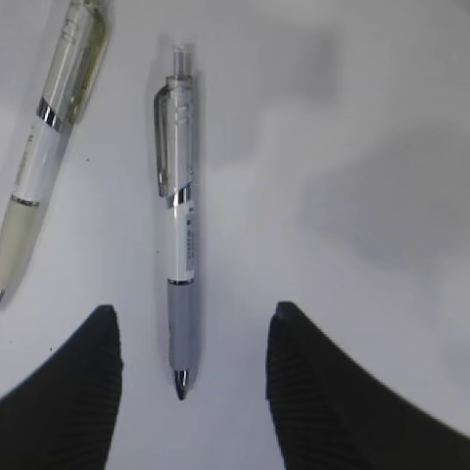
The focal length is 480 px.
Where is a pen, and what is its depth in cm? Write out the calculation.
Position in the image: (172, 100)
Edge pixels: (173, 72), (177, 392)
Apparent span = sqrt((177 - 173)**2 + (392 - 72)**2) = 320 px
Physical span ~ 13.7 cm
Depth = focal length * physical span / apparent span = 480 * 13.7 / 320 = 20.6 cm
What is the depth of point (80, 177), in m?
0.204
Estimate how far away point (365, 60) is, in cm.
19.7
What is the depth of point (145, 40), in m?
0.195
